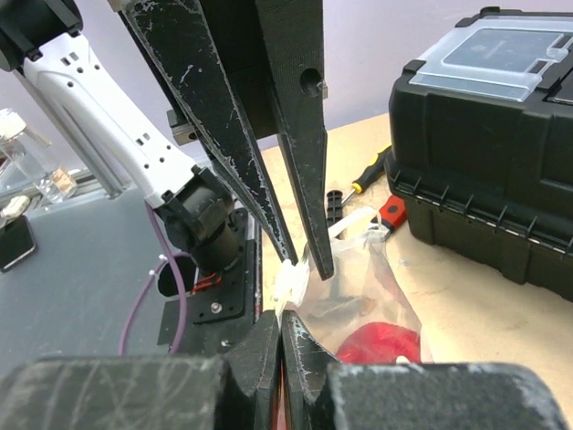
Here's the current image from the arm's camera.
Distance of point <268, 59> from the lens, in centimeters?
12.8 centimeters

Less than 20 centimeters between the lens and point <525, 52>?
no

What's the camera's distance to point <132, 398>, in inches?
1.2 inches

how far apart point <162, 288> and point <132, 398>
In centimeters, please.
56.0 centimeters

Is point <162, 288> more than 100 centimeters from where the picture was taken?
no

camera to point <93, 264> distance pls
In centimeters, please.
65.5 centimeters

